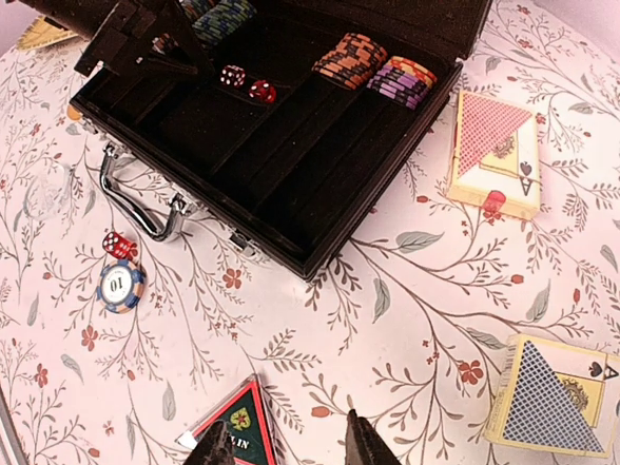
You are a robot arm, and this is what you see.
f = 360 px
1. What distance separates the case at pixel 293,171 from the camera? I need it in millimeters.
231 mm
2. From the jaws, how far left or right is the triangular marker at pixel 241,410? I need it in millimeters.
left: 26 mm
3. Does the end effector need a leftward or rightward shift to align with the small red die at pixel 263,90?
left
4. To line the hand up with the case at pixel 293,171, how far left or right, and how far up or down? I need it in millimeters.
right: 6 mm and up: 36 mm
5. For this image, determine the depth of the small red die at pixel 263,90. I need it in millimeters.
261 mm
